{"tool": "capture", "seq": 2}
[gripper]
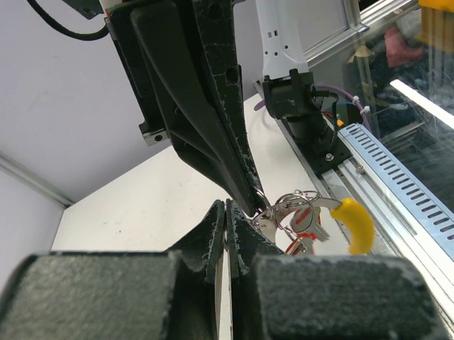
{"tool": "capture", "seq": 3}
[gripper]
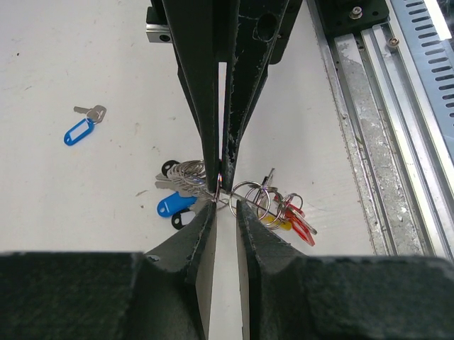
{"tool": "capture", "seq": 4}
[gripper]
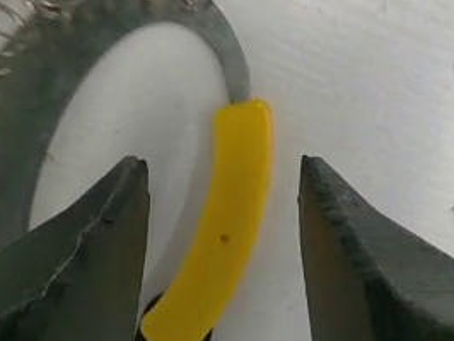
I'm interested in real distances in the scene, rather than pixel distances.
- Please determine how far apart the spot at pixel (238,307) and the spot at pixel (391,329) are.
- 14.4 cm
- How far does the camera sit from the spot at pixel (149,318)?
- 20.6 cm
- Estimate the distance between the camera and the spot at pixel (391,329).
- 6.8 cm
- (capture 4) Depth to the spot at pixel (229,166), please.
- 19.8 cm
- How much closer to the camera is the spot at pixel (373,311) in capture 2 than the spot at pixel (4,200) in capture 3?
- 33.8 cm
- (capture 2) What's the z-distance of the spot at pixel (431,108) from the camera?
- 45.2 cm
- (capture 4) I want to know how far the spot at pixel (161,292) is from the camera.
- 21.1 cm
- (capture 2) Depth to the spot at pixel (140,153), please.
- 86.3 cm
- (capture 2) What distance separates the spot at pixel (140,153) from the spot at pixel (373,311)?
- 88.3 cm
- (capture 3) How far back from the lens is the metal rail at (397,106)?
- 28.7 cm
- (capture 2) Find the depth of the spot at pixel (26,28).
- 60.0 cm
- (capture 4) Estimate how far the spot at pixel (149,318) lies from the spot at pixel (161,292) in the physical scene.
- 0.9 cm
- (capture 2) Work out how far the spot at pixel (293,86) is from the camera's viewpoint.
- 43.4 cm
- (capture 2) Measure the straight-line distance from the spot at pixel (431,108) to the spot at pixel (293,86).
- 23.4 cm
